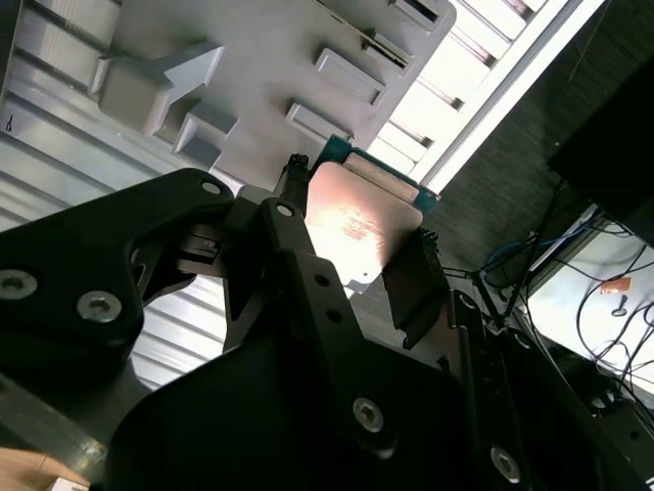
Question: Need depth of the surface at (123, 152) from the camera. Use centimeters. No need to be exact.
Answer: 37 cm.

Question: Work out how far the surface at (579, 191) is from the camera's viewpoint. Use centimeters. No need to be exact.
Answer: 108 cm.

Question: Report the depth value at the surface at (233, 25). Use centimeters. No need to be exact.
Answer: 30 cm.

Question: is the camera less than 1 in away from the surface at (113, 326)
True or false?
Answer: False.

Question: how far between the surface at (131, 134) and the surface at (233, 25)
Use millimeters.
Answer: 134 mm.

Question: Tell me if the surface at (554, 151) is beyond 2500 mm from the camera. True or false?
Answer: False.

